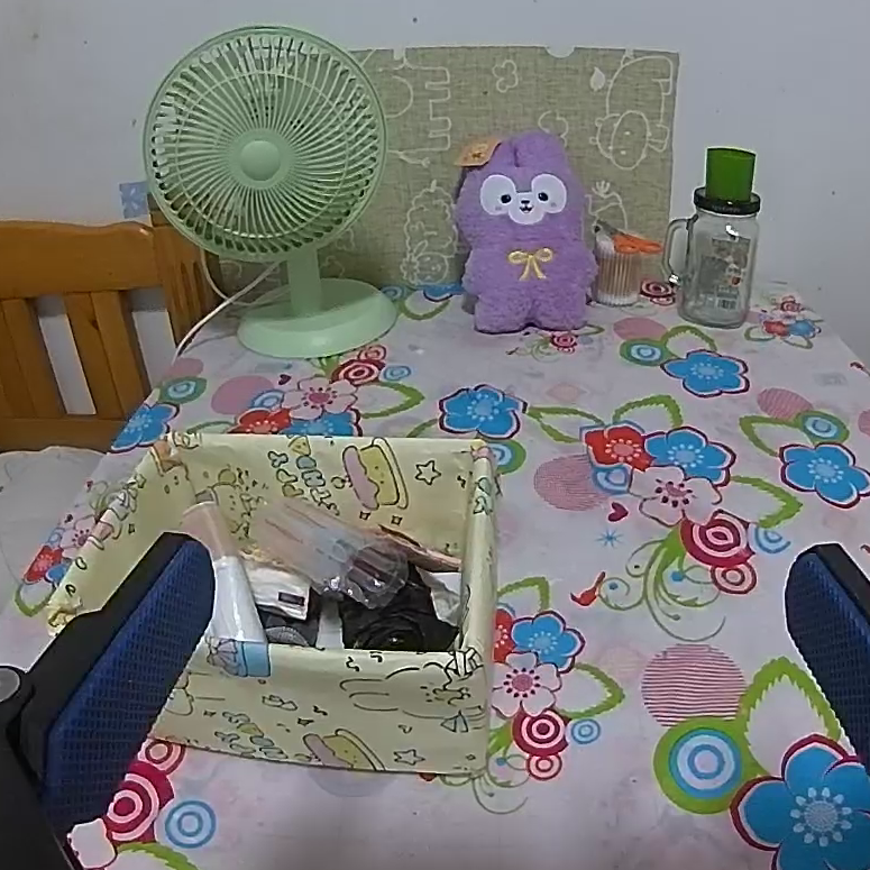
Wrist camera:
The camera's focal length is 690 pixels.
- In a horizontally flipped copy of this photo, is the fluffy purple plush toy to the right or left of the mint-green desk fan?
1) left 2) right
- 1
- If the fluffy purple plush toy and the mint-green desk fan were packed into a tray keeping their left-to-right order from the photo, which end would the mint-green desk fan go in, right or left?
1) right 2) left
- 2
